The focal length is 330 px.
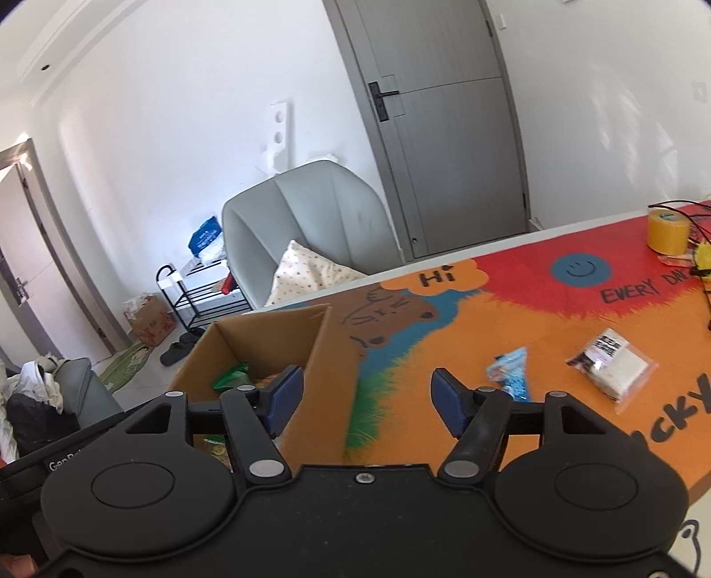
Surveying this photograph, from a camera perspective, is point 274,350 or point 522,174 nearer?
point 274,350

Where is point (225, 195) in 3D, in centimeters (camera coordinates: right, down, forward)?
(-86.5, -60.3, 186.3)

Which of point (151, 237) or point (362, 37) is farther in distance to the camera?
point (151, 237)

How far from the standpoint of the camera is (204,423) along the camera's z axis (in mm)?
83

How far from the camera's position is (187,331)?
6.818 feet

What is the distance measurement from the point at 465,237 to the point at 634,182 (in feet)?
4.09

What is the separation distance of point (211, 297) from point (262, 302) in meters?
1.59

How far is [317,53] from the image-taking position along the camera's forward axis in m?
1.43

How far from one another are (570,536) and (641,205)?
1188mm

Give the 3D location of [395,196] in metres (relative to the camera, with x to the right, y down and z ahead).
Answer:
(0.172, -0.560, 1.867)

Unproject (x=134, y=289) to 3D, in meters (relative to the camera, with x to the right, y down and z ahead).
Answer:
(-1.883, -0.031, 2.238)

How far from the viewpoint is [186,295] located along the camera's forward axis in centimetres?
221.3

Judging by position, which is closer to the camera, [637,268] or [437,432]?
[437,432]

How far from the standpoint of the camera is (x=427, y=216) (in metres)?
1.93

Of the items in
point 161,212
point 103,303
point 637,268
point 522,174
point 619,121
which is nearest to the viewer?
point 637,268

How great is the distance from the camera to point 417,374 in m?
0.34

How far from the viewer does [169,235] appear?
1997mm

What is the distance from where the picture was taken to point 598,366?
239mm

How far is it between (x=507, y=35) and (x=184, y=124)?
190.1 cm

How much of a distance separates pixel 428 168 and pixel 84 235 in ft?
8.50

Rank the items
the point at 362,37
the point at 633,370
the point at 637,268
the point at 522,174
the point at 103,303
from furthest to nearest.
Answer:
the point at 103,303, the point at 522,174, the point at 362,37, the point at 637,268, the point at 633,370

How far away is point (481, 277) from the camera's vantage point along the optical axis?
459 mm

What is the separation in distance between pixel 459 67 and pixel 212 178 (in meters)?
1.58
